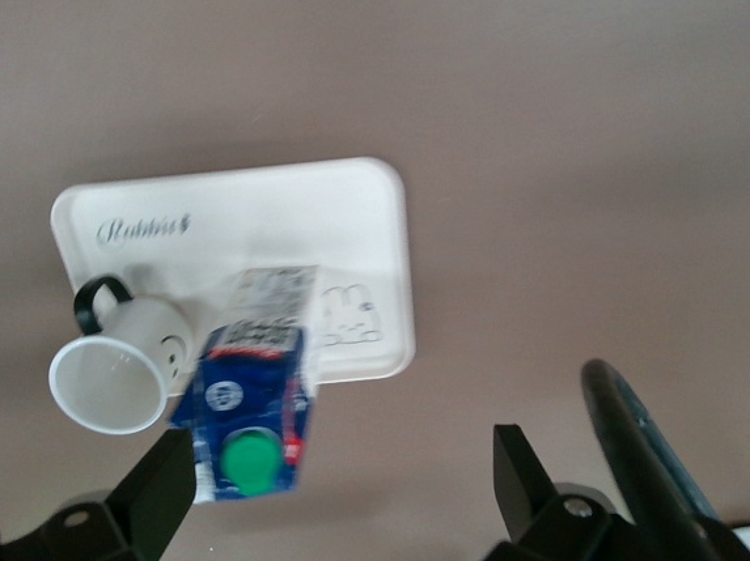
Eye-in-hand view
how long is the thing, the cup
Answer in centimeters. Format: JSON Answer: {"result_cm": 12.0}
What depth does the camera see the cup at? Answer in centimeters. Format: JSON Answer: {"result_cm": 47.1}
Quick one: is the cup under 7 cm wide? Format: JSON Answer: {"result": false}
